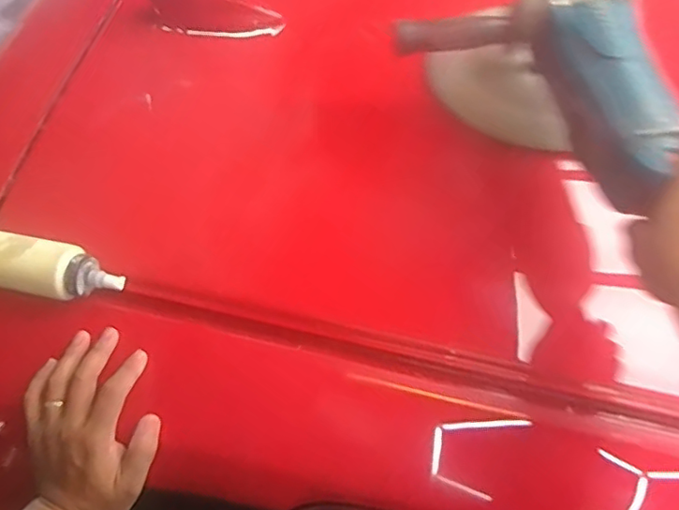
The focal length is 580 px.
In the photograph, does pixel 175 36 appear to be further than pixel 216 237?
Yes

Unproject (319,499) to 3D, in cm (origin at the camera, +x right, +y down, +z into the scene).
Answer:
(-1.8, 21.6, 51.0)

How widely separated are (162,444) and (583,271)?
0.469 metres

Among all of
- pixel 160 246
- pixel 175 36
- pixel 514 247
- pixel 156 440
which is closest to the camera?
pixel 156 440

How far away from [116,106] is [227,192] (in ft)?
0.652

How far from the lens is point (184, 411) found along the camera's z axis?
1.682 feet

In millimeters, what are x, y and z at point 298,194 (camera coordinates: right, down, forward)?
(-45, -65, 621)

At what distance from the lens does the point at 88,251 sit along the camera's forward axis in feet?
1.874

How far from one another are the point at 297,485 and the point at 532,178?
1.342 ft

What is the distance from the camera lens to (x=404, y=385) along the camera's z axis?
0.525 m

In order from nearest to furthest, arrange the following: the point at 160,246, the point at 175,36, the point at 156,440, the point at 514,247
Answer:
the point at 156,440 < the point at 160,246 < the point at 514,247 < the point at 175,36

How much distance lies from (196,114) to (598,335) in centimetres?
50.5

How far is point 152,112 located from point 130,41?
0.456 feet

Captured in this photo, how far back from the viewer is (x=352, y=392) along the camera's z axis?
0.525 m

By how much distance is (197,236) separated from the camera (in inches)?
23.22

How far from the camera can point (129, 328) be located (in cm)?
54.2

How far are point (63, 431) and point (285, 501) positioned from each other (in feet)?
0.671

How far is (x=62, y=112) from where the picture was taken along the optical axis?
680 mm

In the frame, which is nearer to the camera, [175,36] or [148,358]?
[148,358]

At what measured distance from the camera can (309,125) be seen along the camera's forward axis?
2.147 ft

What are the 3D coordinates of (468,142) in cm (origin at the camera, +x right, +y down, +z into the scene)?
(14.6, -12.8, 66.3)

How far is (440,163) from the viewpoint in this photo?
65.8 centimetres

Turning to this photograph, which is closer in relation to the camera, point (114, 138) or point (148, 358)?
point (148, 358)
